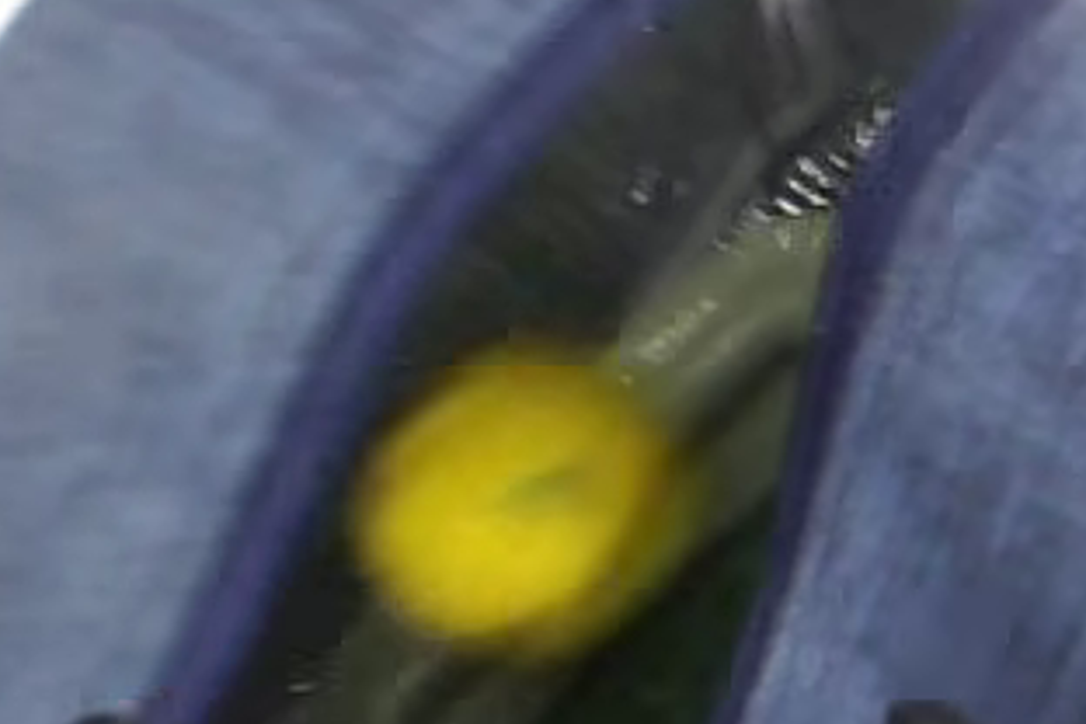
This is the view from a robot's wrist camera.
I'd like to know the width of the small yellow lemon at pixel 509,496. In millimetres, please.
Something like 29 millimetres.
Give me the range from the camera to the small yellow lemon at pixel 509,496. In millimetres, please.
It's 153 millimetres away.
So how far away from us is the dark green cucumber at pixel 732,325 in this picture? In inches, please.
That's 6 inches.
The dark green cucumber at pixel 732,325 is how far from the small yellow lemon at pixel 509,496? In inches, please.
Around 1 inch.
